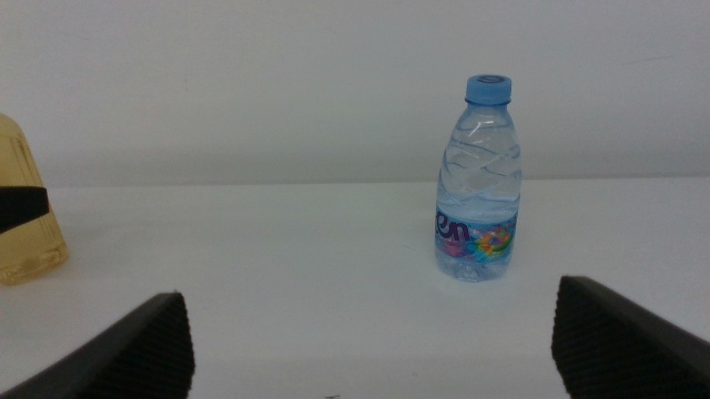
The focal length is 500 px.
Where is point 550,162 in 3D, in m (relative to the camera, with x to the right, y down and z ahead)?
(0.266, -0.052, 0.657)

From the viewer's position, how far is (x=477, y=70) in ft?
1.972

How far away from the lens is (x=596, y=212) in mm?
530

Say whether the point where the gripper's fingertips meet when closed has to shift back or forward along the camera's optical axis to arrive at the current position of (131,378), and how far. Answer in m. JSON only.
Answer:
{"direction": "back", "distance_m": 0.021}

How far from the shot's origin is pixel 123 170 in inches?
25.64

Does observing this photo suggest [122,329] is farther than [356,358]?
No

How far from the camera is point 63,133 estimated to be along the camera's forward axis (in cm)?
62.6

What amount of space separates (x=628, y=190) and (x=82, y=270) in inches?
22.73

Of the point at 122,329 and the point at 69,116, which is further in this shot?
the point at 69,116

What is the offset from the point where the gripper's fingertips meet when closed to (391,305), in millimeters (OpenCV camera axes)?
(28, 51, 286)

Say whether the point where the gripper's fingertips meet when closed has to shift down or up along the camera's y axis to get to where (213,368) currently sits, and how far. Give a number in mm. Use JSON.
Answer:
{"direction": "down", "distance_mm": 84}

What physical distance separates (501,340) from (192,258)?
283 mm

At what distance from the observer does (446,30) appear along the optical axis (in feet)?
1.902

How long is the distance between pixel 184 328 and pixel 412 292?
1.041 feet

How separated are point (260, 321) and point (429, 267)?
0.158m

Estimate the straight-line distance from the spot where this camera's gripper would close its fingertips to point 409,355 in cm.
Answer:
25.2

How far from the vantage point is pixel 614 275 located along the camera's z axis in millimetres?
431

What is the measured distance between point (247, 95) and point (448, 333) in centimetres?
38.4

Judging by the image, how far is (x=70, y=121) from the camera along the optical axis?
0.618 m

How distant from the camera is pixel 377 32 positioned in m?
0.581

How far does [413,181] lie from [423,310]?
295 millimetres

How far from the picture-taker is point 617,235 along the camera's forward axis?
488 mm

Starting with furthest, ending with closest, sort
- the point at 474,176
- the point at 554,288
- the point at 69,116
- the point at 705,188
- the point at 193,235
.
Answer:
1. the point at 69,116
2. the point at 705,188
3. the point at 193,235
4. the point at 554,288
5. the point at 474,176

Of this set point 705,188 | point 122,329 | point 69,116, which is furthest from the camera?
point 69,116

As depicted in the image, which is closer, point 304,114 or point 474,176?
point 474,176

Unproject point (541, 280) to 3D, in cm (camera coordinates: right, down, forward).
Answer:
(16.6, 6.7, 42.7)

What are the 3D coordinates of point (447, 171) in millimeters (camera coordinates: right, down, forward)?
(78, -24, 388)
